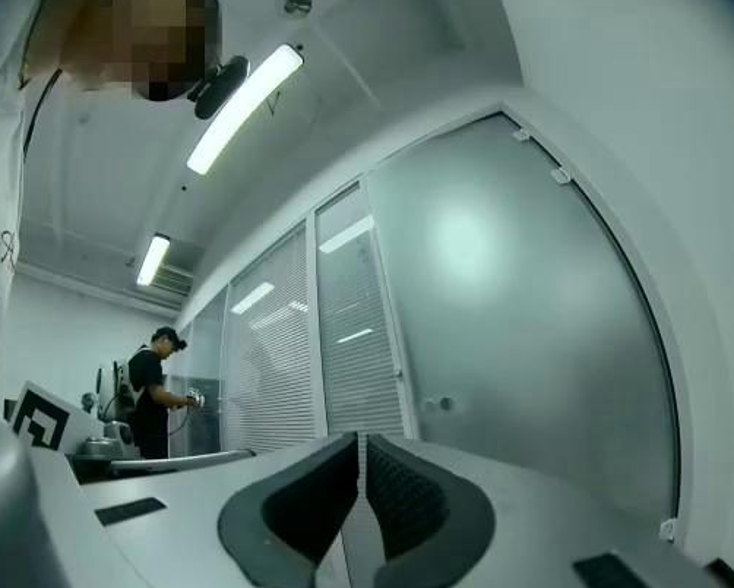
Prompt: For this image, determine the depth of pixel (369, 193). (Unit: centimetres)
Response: About 116.9 centimetres.

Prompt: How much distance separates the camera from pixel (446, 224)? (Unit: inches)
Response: Somewhere near 33.9 inches.

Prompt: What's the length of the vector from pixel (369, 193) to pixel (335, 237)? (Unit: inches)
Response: Best guess: 11.9 inches.

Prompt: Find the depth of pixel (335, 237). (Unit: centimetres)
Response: I'd estimate 121.8 centimetres.

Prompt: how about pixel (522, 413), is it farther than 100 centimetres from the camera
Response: no

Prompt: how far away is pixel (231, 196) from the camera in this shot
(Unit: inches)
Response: About 95.8 inches from the camera.

